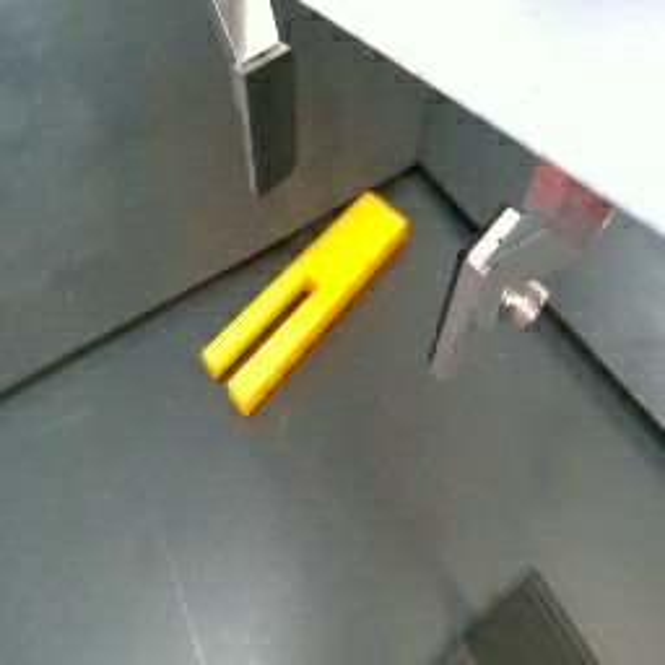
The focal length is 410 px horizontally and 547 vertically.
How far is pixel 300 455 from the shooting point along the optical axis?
0.223 meters

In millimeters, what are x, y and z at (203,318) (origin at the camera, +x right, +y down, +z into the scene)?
(-78, -8, 262)

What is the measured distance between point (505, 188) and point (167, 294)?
0.235 metres

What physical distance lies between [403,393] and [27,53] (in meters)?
0.248

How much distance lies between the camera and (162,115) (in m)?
0.244

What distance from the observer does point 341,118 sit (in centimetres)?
29.1

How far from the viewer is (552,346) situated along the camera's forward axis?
0.852 feet

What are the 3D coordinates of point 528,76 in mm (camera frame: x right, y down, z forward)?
(33, -31, 65)

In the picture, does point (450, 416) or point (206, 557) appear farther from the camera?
point (450, 416)

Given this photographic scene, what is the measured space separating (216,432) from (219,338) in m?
0.041

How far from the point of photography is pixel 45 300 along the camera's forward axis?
23.0 centimetres

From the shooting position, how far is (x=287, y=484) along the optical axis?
21.6 cm

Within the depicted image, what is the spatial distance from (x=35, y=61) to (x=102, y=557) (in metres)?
0.198

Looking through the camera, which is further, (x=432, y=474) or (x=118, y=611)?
(x=432, y=474)

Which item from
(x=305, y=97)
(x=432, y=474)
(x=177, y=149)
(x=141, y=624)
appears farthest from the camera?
(x=305, y=97)

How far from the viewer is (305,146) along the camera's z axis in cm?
28.3

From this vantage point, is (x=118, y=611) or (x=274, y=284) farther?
(x=274, y=284)

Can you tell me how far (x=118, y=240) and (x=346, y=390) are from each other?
15.2 centimetres

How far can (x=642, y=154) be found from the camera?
5.8 centimetres

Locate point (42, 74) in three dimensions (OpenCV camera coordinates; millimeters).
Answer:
(-152, -106, 217)

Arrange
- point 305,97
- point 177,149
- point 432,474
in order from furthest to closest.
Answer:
point 305,97
point 177,149
point 432,474

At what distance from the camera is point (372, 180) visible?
309mm

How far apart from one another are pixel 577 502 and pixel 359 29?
0.217 metres
